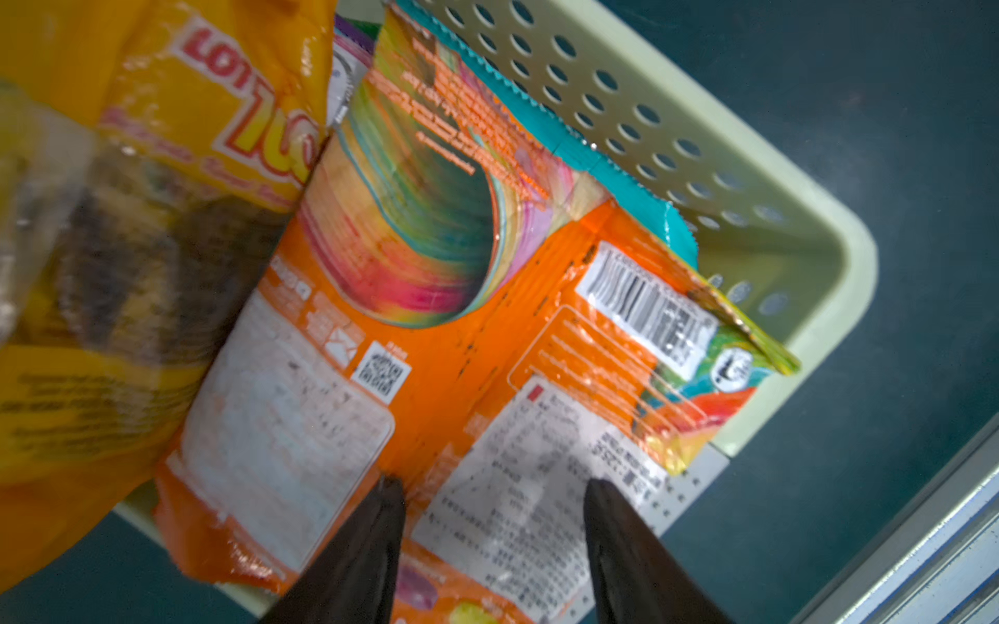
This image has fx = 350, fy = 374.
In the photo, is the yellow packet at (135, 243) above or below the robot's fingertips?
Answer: In the photo, the yellow packet at (135, 243) is above the robot's fingertips.
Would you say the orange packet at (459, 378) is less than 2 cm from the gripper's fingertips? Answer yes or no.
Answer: No
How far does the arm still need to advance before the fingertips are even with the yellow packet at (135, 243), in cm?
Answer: 1.9 cm from the fingertips.
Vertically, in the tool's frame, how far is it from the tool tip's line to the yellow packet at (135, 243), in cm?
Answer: 6.2 cm up.
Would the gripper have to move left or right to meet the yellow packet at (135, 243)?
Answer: Left, as far as I can tell.
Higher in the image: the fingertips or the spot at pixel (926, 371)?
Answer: The spot at pixel (926, 371) is higher in the image.
